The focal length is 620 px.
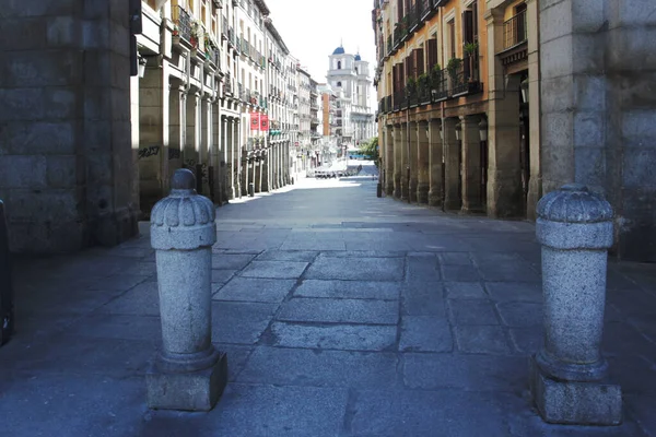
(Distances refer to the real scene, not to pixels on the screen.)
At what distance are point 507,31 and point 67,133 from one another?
12.1 meters

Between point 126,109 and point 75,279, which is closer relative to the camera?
point 75,279

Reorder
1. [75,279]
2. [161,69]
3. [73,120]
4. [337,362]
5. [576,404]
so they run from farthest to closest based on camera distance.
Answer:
[161,69] > [73,120] > [75,279] > [337,362] > [576,404]

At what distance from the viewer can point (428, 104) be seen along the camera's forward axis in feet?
81.1

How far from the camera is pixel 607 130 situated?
7.91 meters

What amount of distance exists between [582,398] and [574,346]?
0.89ft

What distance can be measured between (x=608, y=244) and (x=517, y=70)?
14000 mm

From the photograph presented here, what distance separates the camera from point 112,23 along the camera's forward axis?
9094mm

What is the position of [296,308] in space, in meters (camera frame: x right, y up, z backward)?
(-0.29, -0.83, -5.69)

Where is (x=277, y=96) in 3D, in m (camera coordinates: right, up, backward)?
(-4.85, 11.63, -59.09)

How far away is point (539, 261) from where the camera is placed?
25.1ft

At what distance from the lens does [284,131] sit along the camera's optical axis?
6638 cm

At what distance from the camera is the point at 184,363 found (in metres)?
3.61

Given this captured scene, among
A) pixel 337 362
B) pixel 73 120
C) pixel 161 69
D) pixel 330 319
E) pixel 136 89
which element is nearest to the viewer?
pixel 337 362

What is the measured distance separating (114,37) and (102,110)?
1.13 meters

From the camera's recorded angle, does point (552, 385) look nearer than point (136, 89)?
Yes

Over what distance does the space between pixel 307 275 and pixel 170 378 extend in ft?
11.7

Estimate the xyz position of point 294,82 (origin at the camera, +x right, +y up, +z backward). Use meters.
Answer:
(-4.20, 17.13, -77.94)

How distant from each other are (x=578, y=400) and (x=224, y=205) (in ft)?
78.4

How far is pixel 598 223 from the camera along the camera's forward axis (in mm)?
3264

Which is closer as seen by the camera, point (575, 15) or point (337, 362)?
point (337, 362)

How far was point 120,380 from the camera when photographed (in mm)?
4035

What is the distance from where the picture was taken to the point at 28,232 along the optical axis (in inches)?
350
